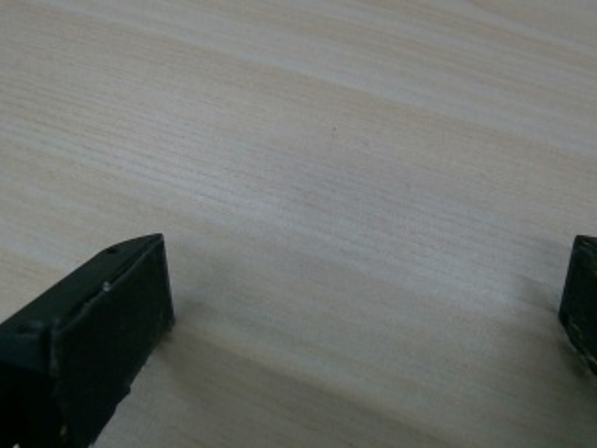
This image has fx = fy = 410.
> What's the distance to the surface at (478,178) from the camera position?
116 mm
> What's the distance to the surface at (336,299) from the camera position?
105 mm
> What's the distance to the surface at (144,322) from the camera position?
78 mm
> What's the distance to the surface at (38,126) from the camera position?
132 mm
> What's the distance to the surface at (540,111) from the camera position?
124 mm
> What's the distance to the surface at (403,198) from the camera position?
115 mm
